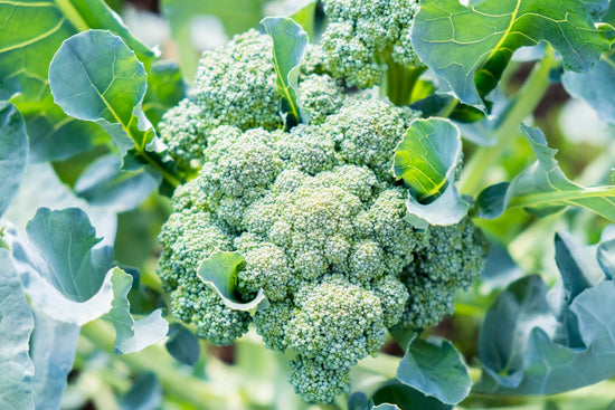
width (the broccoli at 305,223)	14.6 cm
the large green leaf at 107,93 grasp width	4.1 cm
